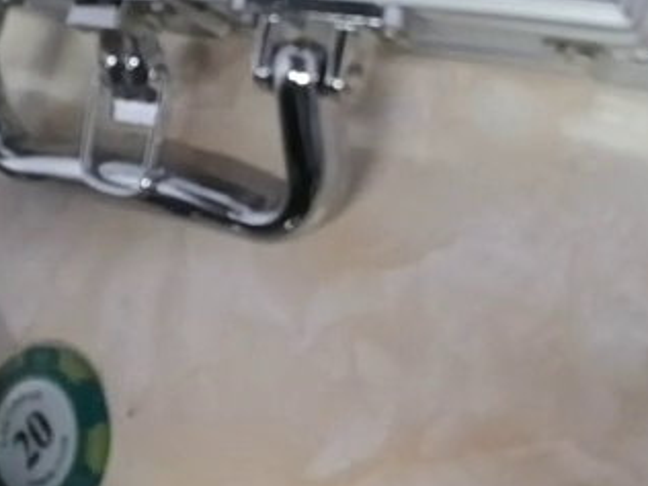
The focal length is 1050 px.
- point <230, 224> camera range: 0.193 metres
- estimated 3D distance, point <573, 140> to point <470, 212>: 0.021 metres
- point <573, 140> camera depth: 0.173 metres
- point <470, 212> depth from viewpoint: 0.180 metres
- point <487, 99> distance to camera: 0.182 metres
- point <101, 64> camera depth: 0.203 metres
